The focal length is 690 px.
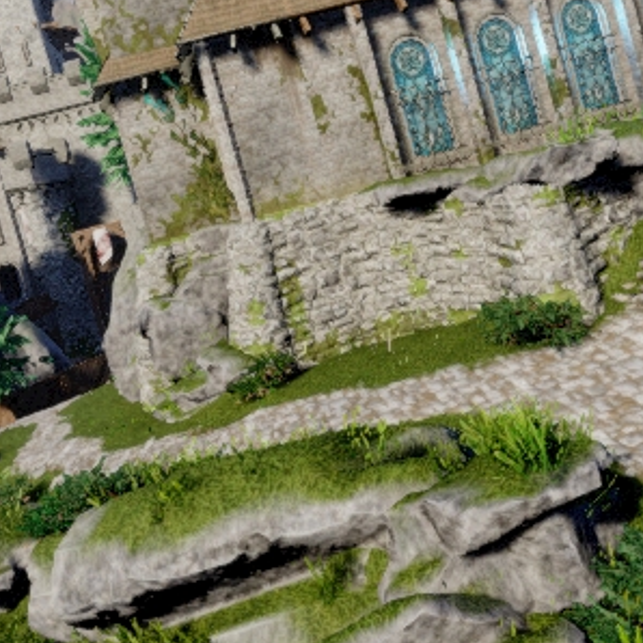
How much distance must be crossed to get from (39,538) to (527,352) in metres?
11.5

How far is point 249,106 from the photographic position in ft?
66.9

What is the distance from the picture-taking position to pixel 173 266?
75.7ft

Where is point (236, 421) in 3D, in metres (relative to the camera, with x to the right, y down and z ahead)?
(-2.14, 2.33, 17.89)

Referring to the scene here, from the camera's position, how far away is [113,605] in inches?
471

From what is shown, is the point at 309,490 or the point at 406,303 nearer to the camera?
the point at 309,490

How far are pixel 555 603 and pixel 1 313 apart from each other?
31.7 meters

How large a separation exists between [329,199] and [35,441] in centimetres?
1295

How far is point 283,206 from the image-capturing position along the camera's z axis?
69.1 ft

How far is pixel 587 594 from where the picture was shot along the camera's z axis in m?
8.27

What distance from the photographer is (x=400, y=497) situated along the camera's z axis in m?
9.88

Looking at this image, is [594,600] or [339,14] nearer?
[594,600]

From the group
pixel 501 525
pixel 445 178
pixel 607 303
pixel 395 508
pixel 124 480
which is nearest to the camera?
pixel 501 525

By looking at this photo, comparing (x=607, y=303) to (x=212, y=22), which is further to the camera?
(x=212, y=22)

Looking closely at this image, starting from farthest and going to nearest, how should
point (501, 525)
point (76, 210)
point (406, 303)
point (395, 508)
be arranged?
point (76, 210), point (406, 303), point (395, 508), point (501, 525)

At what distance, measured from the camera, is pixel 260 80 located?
799 inches

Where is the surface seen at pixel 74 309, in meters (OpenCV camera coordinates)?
(-19.45, -1.32, 54.67)

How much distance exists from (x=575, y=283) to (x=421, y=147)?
7.37 m

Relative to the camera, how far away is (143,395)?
76.1 ft

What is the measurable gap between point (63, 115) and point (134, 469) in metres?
48.2

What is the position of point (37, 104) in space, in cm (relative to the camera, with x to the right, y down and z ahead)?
(-2348, -1808, 5449)

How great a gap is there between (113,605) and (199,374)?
8.76 m

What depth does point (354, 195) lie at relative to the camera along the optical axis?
69.1 feet
